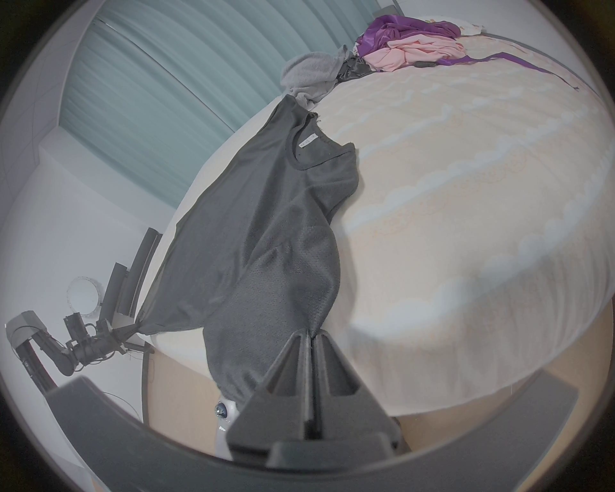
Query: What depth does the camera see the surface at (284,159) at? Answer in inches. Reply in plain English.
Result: The surface at (284,159) has a depth from the camera of 9.0 inches.
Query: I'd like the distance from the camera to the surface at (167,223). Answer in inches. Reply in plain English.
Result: As far as I can tell, the surface at (167,223) is 78.5 inches from the camera.
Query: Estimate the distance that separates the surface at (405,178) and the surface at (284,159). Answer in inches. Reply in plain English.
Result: distance from the surface at (405,178) to the surface at (284,159) is roughly 7.0 inches
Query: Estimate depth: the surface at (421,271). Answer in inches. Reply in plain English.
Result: The distance from the camera to the surface at (421,271) is 3.3 inches.
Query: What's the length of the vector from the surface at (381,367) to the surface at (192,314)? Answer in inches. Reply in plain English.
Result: Between the surface at (381,367) and the surface at (192,314), the distance is 9.4 inches.
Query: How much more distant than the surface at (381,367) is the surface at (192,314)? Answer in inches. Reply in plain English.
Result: In this image, the surface at (192,314) is behind the surface at (381,367) by roughly 4.8 inches.
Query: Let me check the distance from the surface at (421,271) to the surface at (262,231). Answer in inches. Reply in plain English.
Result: The distance separating the surface at (421,271) and the surface at (262,231) is roughly 5.8 inches.
